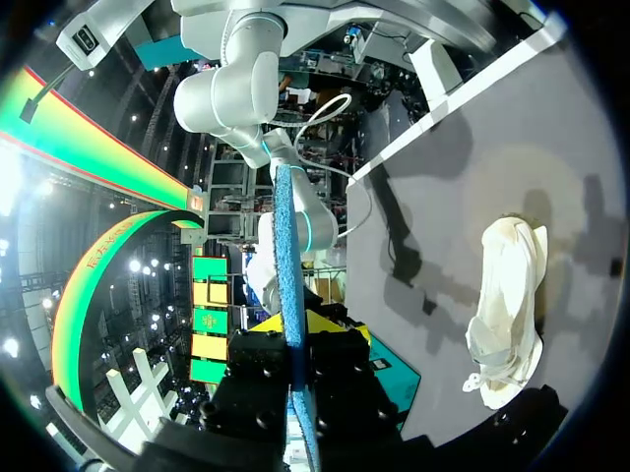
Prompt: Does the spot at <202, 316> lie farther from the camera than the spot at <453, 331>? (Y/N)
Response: Y.

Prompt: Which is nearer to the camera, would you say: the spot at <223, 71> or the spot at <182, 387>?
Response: The spot at <223, 71>.

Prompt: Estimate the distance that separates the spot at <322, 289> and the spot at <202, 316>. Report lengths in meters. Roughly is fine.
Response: ~5.5 m.

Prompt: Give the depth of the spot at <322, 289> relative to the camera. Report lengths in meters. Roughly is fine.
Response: ~3.1 m.

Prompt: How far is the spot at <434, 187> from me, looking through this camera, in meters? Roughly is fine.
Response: ~0.4 m.

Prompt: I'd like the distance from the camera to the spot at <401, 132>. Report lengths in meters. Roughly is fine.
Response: ~1.6 m.

